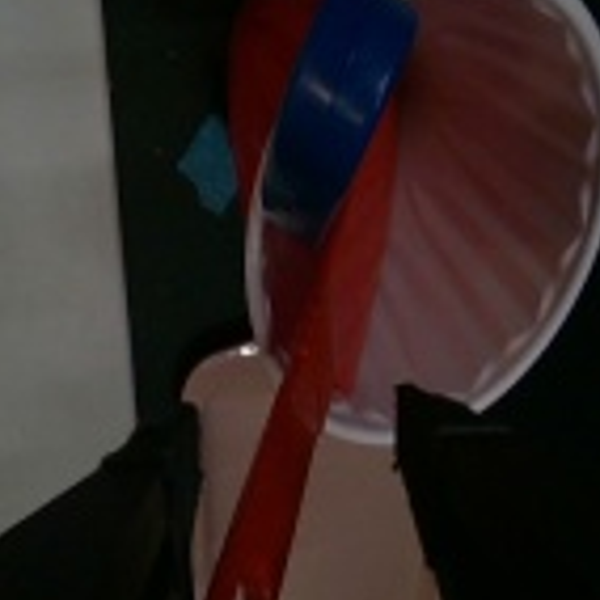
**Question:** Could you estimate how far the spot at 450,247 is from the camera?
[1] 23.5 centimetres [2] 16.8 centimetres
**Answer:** [1]

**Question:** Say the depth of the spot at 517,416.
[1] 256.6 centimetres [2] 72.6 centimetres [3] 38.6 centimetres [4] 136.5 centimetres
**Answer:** [3]

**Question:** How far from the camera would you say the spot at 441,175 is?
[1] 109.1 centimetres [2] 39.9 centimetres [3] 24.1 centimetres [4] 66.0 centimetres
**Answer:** [3]

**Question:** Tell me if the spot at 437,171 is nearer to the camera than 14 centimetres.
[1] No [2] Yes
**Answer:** [1]

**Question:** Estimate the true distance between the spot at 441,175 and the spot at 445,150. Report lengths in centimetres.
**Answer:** 0.7 centimetres

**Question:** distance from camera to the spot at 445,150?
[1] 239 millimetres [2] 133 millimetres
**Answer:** [1]

